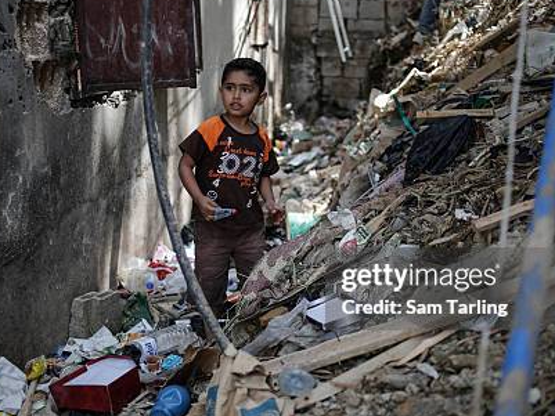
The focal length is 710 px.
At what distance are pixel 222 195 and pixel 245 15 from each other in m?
5.06

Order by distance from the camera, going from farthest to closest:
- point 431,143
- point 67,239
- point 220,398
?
point 431,143 > point 67,239 > point 220,398

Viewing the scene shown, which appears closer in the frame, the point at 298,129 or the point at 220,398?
the point at 220,398

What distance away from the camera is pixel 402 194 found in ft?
14.0

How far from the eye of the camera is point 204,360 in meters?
3.22

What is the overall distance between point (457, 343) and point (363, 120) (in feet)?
19.2

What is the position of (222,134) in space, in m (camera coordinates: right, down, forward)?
(-0.30, -0.40, 3.87)

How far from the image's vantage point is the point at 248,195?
4004 millimetres

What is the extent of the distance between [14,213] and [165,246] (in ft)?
7.70

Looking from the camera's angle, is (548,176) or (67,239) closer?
(548,176)

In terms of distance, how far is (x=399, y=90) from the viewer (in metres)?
7.12

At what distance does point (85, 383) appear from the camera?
313 cm

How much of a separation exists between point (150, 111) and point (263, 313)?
117cm

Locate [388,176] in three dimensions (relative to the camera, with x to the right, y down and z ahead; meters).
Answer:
(0.80, -0.23, 5.16)

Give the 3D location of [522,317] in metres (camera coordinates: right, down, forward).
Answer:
(0.61, 0.27, 1.80)

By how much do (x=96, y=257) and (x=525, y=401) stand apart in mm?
2989

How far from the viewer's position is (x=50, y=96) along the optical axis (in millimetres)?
3581

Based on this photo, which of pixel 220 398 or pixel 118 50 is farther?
pixel 118 50

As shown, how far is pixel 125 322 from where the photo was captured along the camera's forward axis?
421 centimetres

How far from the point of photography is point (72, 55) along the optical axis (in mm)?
3784

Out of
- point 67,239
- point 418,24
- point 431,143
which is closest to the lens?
point 67,239

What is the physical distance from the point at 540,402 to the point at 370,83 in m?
10.2

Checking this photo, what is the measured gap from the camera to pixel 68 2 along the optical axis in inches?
149
